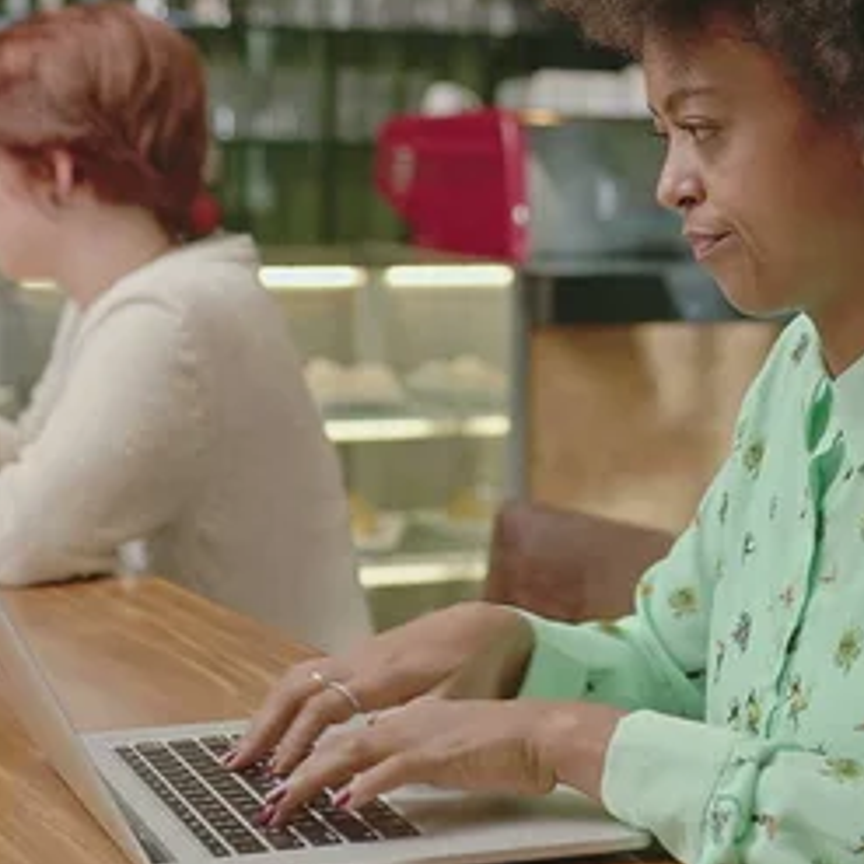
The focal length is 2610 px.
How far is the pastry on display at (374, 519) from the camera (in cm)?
465.2
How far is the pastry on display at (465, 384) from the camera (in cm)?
457.8
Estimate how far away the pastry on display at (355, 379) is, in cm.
453.9
